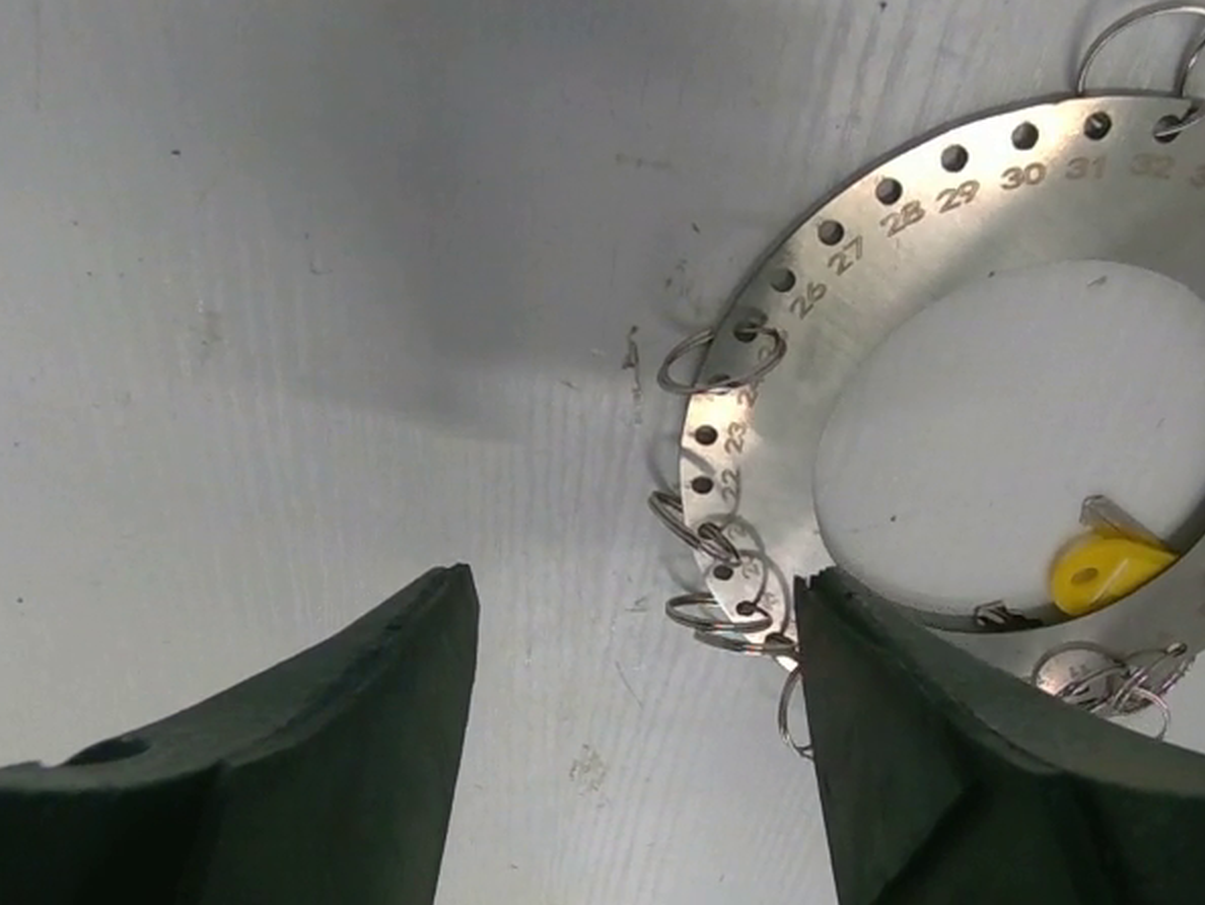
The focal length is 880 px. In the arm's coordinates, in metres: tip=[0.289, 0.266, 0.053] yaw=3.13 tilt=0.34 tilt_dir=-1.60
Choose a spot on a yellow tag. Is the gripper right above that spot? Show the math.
Yellow tag: pixel (1104, 567)
Going straight down, the gripper lands at: (635, 472)
Offset right in the image: about 0.102 m
Offset up in the image: about -0.023 m
Image right, in the arm's axes = (cos(yaw), sin(yaw)) = (cos(3.13), sin(3.13)) = (-1.000, 0.012)
Image up, in the arm's axes = (-sin(yaw), cos(yaw)) = (-0.012, -1.000)
Move = offset right * image right + offset up * image up = 0.102 * (-1.000, 0.012) + (-0.023) * (-0.012, -1.000) = (-0.102, 0.024) m
Goal = tip + move = (0.289, 0.266) + (-0.102, 0.024) = (0.187, 0.290) m
Distance to move = sqrt((-0.102)^2 + 0.024^2) = 0.105 m
Lined up (within 0.02 m)? 0.105 >= 0.02, so no
